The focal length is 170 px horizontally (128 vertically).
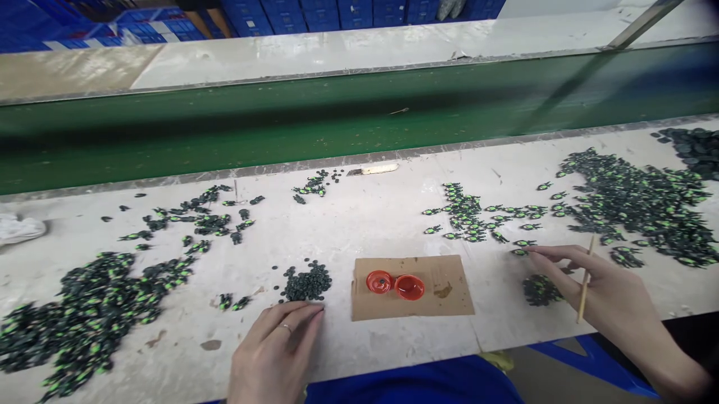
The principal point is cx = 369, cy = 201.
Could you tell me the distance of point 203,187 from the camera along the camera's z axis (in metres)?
0.337

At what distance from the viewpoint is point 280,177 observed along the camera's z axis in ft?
1.132

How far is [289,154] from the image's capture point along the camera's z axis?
0.380 m

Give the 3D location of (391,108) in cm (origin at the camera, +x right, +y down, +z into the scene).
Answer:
(5.7, -31.8, 44.9)

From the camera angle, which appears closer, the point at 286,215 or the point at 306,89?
the point at 286,215

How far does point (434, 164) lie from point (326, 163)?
221 mm

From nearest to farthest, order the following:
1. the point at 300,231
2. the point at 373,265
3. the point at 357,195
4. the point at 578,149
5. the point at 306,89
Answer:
the point at 373,265
the point at 300,231
the point at 357,195
the point at 578,149
the point at 306,89

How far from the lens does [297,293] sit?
250 mm

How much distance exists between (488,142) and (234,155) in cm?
55.6

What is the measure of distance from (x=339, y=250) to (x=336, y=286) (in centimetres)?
6.7

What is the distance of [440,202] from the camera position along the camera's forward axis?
1.045 feet

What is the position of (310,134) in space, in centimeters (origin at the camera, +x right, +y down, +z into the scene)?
(-13.7, -21.0, 40.8)

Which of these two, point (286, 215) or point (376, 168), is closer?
point (286, 215)

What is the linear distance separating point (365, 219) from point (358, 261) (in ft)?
0.298

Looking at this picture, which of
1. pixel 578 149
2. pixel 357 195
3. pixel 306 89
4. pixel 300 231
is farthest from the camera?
pixel 306 89

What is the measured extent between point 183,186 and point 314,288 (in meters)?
0.362

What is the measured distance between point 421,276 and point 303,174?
1.031ft

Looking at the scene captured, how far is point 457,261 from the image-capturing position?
264 millimetres

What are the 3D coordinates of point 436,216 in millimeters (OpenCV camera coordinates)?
(117, 34, 302)

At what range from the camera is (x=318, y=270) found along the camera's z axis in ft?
0.874

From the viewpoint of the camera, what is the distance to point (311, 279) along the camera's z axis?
0.849ft

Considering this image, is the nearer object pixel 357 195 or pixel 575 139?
pixel 357 195

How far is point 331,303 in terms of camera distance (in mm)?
250
